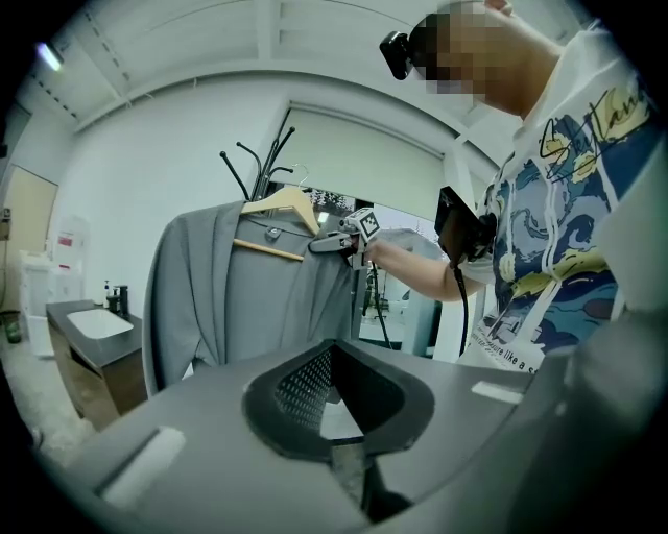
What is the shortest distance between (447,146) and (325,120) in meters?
1.183

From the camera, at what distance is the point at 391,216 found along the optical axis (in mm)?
1132

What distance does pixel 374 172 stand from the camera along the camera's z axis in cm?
106.3

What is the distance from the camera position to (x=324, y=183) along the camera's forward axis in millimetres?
986

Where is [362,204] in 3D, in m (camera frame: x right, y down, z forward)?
(0.203, -0.435, 1.088)

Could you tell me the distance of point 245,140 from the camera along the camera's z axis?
29.20 inches

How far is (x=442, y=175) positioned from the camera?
1.217 metres

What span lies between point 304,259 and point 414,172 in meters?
1.325

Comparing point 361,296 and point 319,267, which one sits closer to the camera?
point 319,267

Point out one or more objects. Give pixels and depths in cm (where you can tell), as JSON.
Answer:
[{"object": "garment", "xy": [241, 304]}, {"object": "rack", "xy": [261, 168], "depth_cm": 54.4}]

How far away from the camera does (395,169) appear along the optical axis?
110.3 cm

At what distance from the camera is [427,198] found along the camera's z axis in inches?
45.18

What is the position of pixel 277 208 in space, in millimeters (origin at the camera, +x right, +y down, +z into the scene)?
(-131, -130, 337)

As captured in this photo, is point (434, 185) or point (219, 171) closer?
point (219, 171)

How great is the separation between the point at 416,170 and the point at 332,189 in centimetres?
80.3

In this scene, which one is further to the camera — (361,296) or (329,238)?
(361,296)

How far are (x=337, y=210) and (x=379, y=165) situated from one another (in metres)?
0.498

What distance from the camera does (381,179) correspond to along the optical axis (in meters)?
1.070
